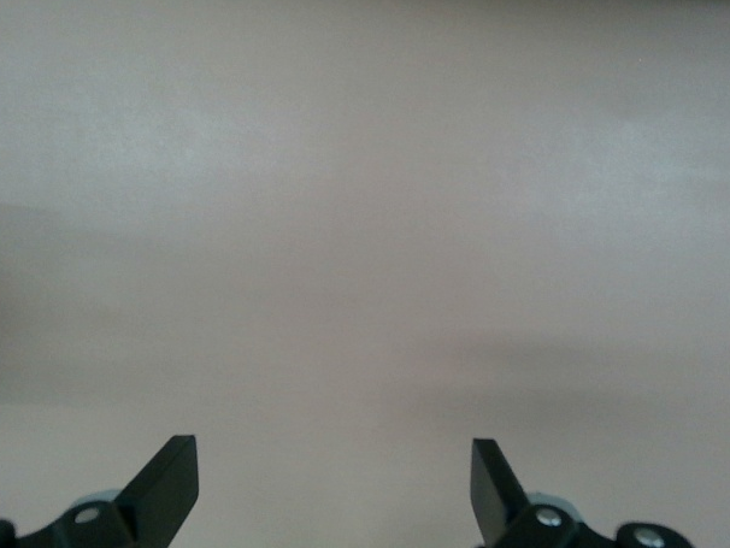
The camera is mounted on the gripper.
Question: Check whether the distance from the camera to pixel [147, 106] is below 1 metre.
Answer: yes

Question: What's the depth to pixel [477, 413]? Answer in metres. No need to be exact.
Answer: 0.62 metres

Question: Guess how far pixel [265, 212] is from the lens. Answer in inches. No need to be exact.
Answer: 23 inches

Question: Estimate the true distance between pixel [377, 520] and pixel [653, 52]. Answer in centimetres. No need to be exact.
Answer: 71 centimetres

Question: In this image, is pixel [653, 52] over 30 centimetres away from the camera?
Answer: yes

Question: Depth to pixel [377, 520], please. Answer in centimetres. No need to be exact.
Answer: 64 centimetres

